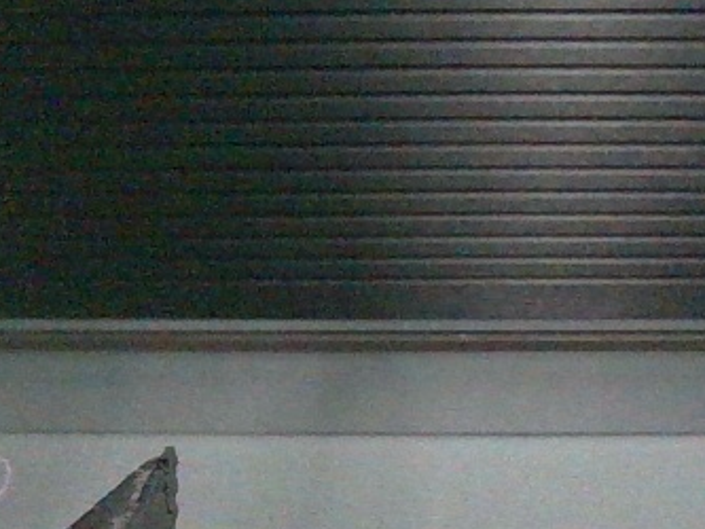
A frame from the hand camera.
* **the point at (286, 104) distance to camera:** 70.8 centimetres
* **straight-line distance the point at (34, 183) to the point at (79, 527):** 71.8 centimetres
* **camera proximity the point at (136, 506) vs the point at (559, 108):** the point at (136, 506)
* **the point at (34, 183) z distance from camera:** 75.7 centimetres
* **the point at (559, 108) distance from the point at (286, 104):** 22.3 centimetres
* **Euclidean distance the point at (136, 506) to the point at (128, 282):** 72.8 centimetres
* **the point at (155, 62) camera depth:** 71.0 centimetres
* **the point at (79, 527) depth value:** 8.7 centimetres
